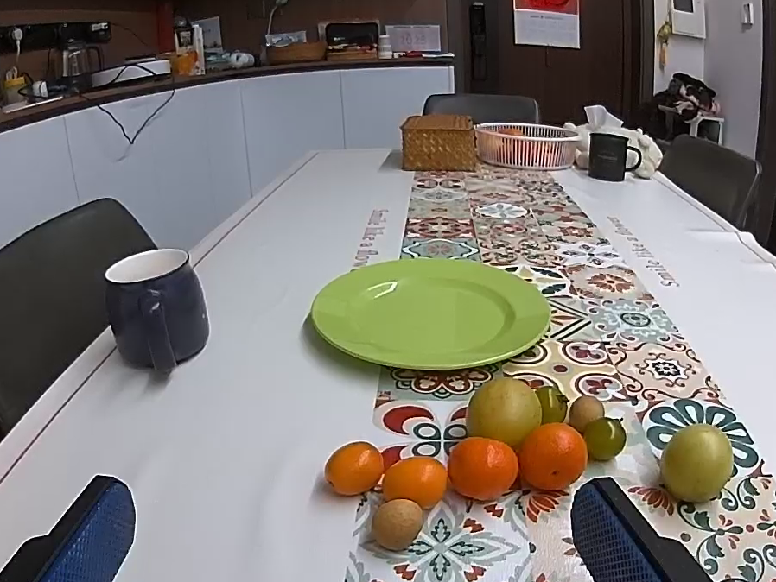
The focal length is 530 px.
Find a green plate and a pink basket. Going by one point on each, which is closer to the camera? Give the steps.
Green plate: pixel (428, 314), depth: about 50.3 cm
Pink basket: pixel (505, 142), depth: about 108.9 cm
Depths: 50.3 < 108.9
Closer to the camera: green plate
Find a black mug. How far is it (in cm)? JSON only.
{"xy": [154, 294], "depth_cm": 41.4}
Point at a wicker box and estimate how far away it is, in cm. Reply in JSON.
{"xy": [437, 142], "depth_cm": 106.2}
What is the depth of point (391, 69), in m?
1.958
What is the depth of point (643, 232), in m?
0.716
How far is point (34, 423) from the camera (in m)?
0.382
